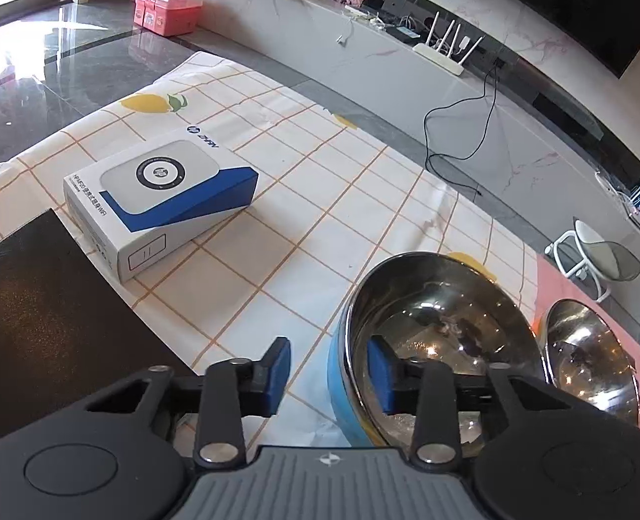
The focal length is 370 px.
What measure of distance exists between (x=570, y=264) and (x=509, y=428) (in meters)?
1.283

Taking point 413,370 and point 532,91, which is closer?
point 413,370

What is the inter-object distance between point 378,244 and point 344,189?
62 mm

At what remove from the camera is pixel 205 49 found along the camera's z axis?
1.244 m

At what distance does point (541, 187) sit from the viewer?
115.3cm

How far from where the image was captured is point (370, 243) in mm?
285

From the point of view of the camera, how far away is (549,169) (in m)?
1.100

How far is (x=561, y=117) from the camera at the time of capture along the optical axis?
1.178 m

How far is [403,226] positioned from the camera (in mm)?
312

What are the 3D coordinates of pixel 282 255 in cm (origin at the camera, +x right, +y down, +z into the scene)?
(-2.5, -0.3, 24.8)

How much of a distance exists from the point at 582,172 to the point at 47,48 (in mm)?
2132

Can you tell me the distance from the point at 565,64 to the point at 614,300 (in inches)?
38.83

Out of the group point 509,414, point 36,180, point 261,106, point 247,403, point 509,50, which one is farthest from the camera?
point 509,50

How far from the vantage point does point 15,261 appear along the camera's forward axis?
0.146m

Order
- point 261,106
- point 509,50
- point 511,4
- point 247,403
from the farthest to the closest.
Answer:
point 509,50, point 511,4, point 261,106, point 247,403

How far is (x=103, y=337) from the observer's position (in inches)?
5.84

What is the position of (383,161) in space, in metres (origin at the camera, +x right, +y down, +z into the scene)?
(0.065, -0.102, 0.368)

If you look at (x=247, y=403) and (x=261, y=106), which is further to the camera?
(x=261, y=106)

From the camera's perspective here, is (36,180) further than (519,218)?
No

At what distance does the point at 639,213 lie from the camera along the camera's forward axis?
1.124 m

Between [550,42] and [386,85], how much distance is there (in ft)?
2.238

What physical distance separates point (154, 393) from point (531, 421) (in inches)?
3.32

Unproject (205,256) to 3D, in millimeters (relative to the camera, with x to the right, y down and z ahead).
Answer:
(-72, -2, 227)
